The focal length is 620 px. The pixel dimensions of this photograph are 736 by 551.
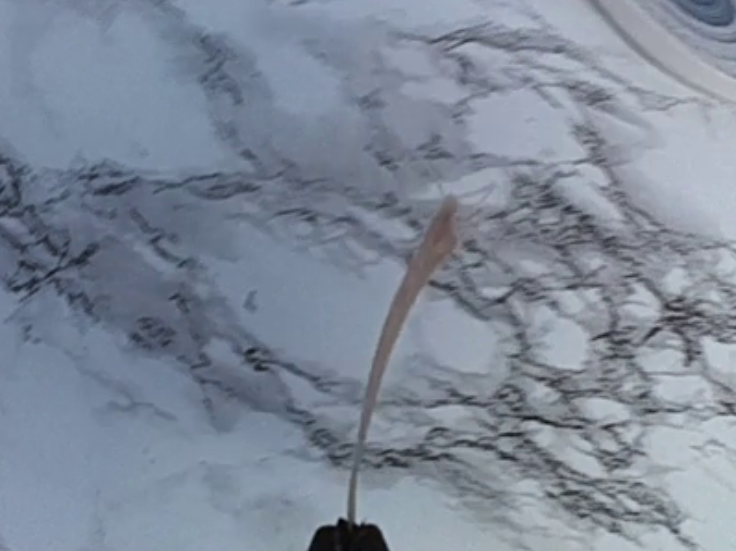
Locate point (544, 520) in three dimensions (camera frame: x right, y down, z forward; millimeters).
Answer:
(66, 91, 214)

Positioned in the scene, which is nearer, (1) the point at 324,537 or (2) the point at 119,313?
(1) the point at 324,537

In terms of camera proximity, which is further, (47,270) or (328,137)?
(328,137)

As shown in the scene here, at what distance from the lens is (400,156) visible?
0.252m

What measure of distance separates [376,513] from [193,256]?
0.112 metres

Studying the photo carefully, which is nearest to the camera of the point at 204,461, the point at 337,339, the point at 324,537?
the point at 324,537

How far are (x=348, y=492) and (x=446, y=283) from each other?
86 mm

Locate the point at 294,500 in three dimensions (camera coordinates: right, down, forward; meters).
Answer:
(-0.024, 0.076, 0.202)

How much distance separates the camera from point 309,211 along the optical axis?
0.776 ft

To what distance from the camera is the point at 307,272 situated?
0.229 metres

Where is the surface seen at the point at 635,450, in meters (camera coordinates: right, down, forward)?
(0.107, 0.071, 0.230)

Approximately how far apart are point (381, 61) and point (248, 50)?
59 mm

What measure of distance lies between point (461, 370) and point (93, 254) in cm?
14.2

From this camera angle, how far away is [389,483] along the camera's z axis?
0.209 m

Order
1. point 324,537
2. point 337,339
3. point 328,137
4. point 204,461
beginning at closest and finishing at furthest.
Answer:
point 324,537, point 204,461, point 337,339, point 328,137

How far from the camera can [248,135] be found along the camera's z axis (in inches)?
9.54

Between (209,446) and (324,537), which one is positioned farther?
(209,446)

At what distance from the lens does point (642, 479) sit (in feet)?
0.741

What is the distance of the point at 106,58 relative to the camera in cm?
24.2

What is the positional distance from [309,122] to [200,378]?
0.111 metres

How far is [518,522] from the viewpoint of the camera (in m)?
0.212

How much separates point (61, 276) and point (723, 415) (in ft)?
0.911

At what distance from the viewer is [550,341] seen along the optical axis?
0.780 feet
